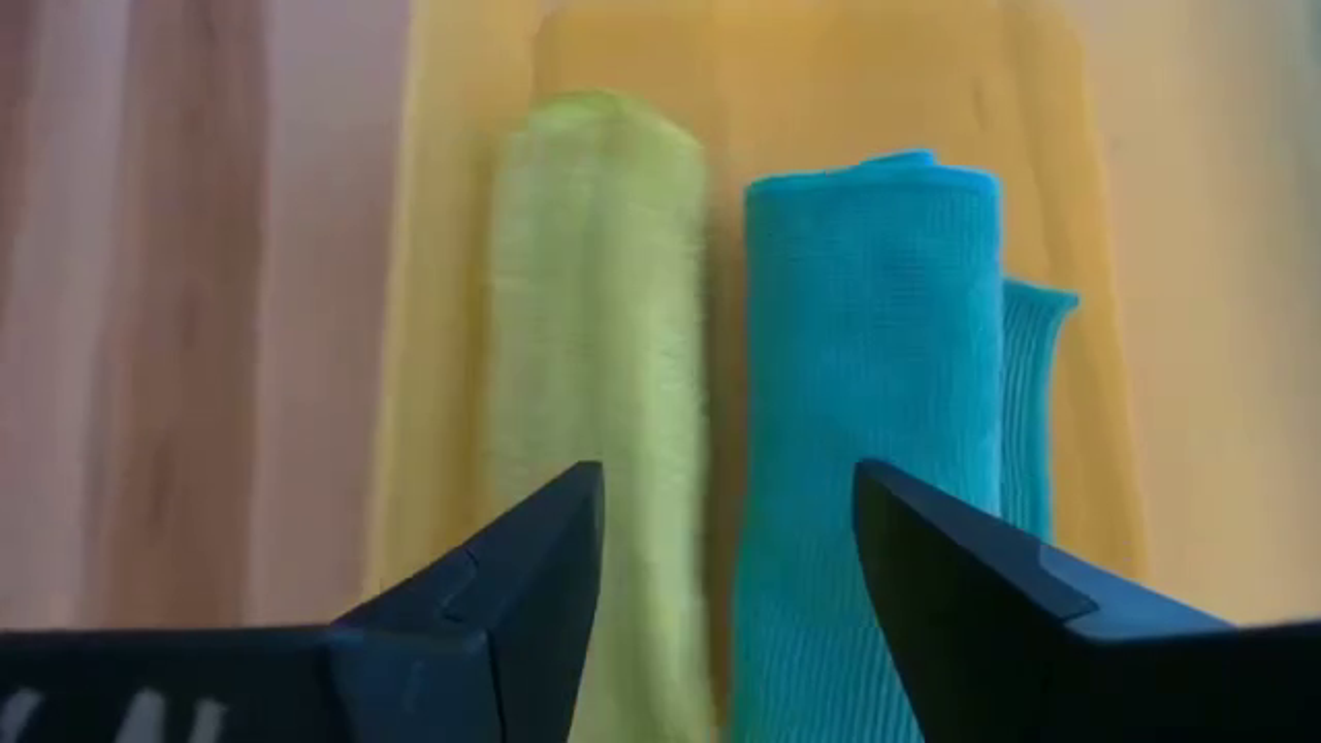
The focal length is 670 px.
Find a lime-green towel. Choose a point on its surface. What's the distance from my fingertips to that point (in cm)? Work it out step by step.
Where the fingertips would meet: pixel (727, 488), depth ≈ 10.9 cm
Lime-green towel: pixel (599, 399), depth ≈ 14.2 cm
Ahead = object depth - fingertip depth = 14.2 - 10.9 = 3.3 cm
Right of the fingertips ≈ -2.4 cm
Down from the fingertips ≈ -1.3 cm
Straight-line distance = sqrt(ahead^2 + right^2 + down^2) = sqrt(3.3^2 + (-2.4)^2 + (-1.3)^2) = 4.3 cm
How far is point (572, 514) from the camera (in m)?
0.08
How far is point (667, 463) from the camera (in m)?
0.14
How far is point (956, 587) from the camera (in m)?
0.07
